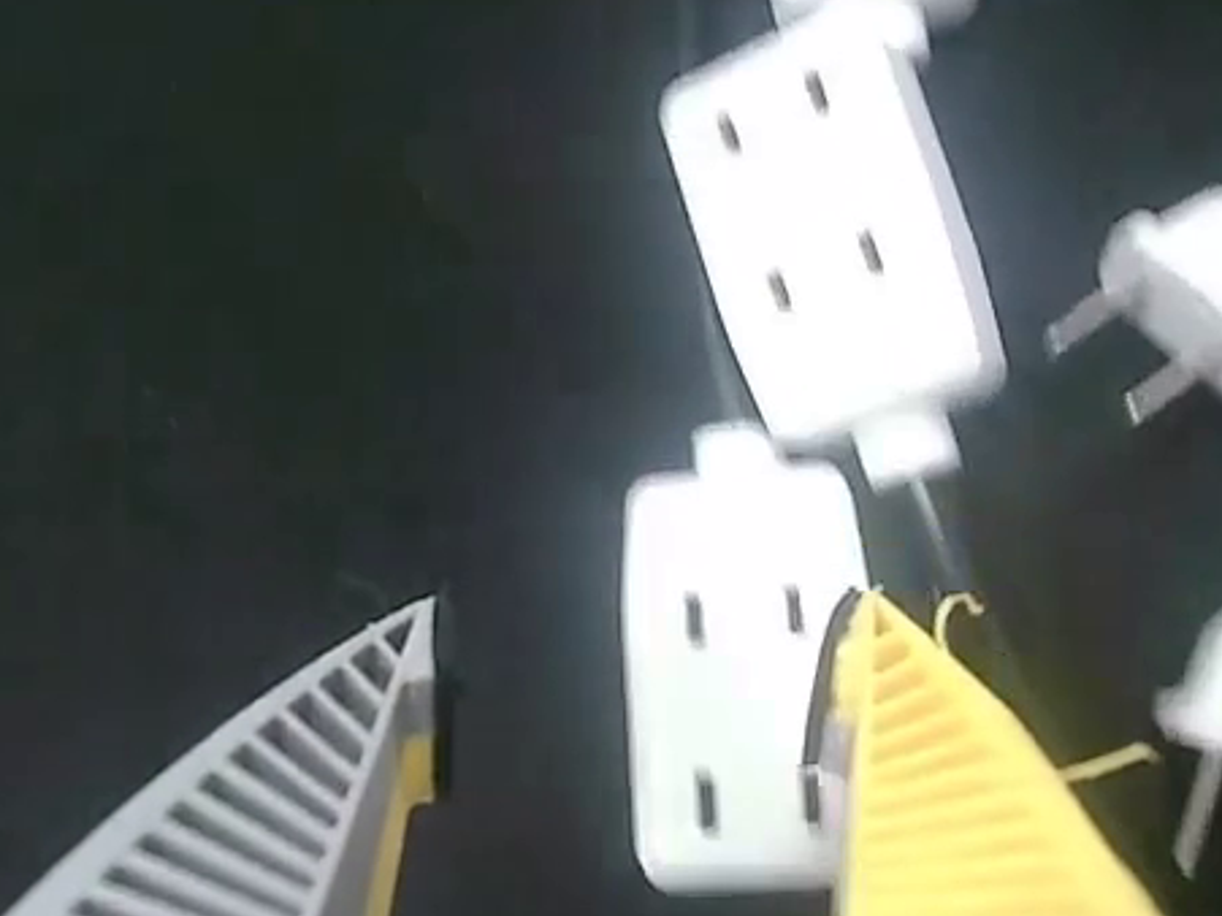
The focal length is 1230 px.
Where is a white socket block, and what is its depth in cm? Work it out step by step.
Location: (727, 697)
Edge pixels: (743, 424), (743, 890)
Apparent size = 890 - 424 = 466 px
True size ≈ 5.3 cm
Depth = focal length · true size / apparent size = 1230 · 5.3 / 466 = 14.0 cm
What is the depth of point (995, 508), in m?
0.15
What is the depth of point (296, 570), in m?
0.18
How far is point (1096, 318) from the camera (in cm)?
15.3
